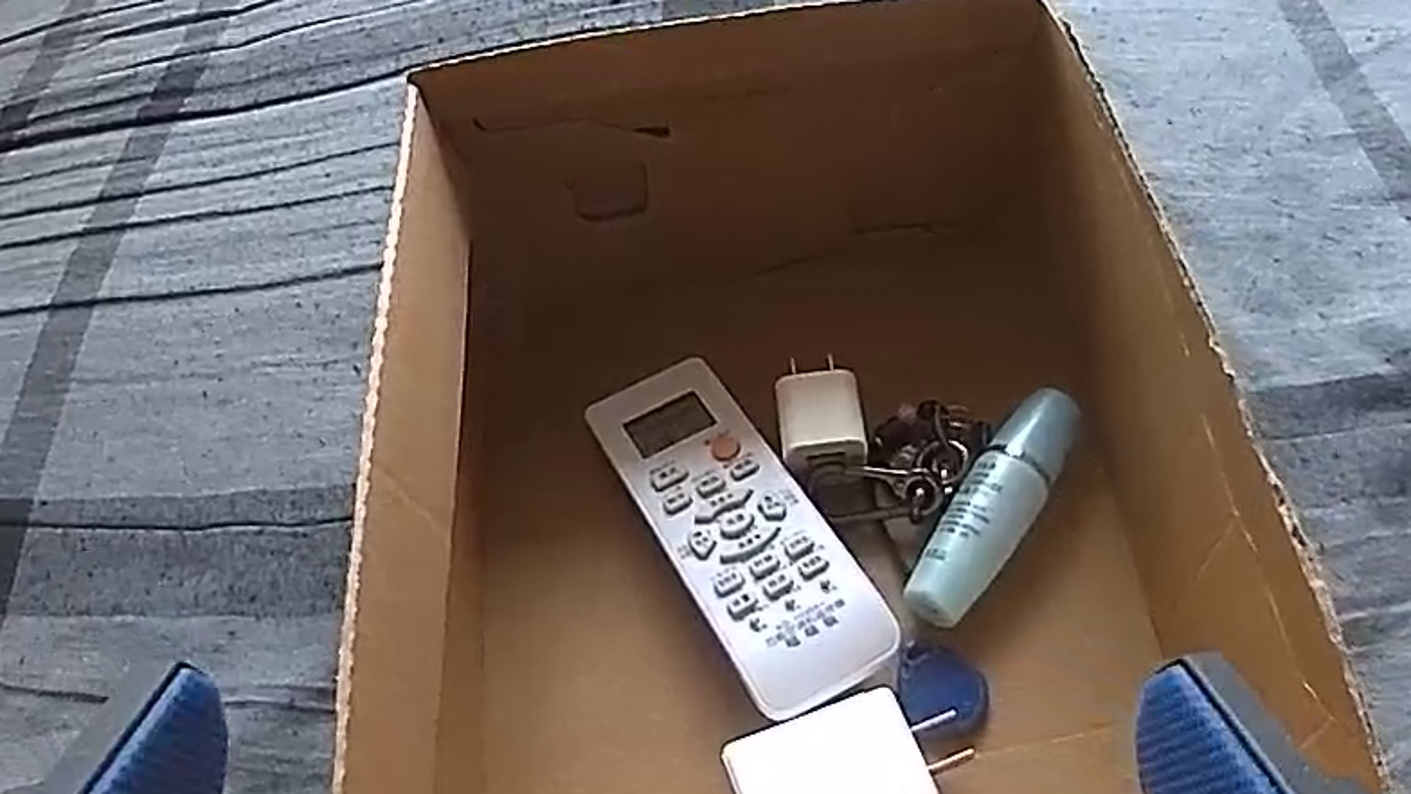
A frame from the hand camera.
[request] Is a gripper opening of 3 cm wide enough to fit around the white remote? (Y/N)
[reply] N
[request] With the small white charger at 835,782 as the fixed target, is the box at 906,188 moved down or up in the image?
[reply] Down
[request] compared to the box at 906,188, is the small white charger closer to or farther from the camera?
[reply] Closer
[request] To reach the box at 906,188, which vertical direction in the picture must the white remote travel?
[reply] Up
